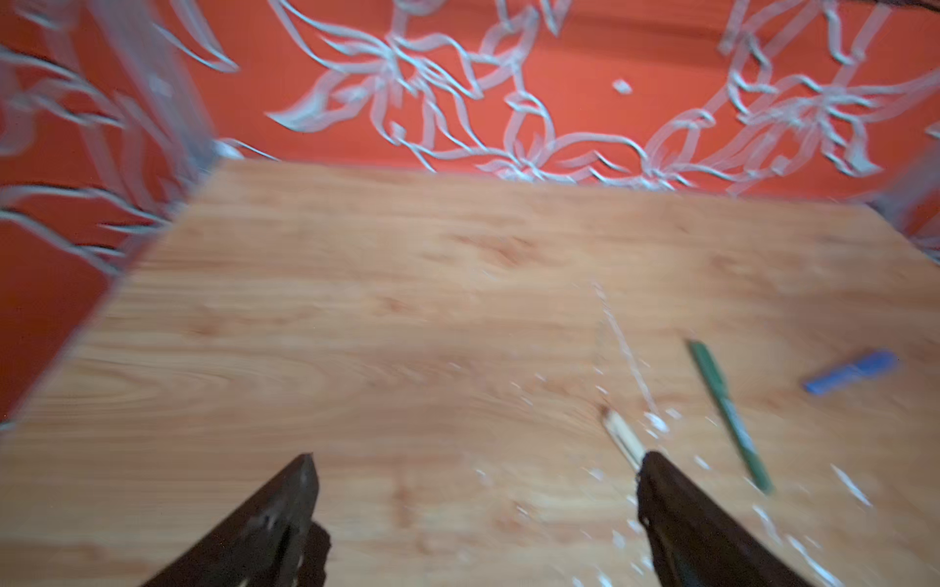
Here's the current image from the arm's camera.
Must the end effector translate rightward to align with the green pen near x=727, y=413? yes
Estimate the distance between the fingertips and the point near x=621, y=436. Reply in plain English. 0.268 meters.
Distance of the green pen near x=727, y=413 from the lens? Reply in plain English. 0.325 meters, roughly.
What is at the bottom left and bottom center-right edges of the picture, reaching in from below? Black gripper fingers
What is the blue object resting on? The blue object is on a wooden-looking surface.
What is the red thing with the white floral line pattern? Patterned red cloth or backdrop
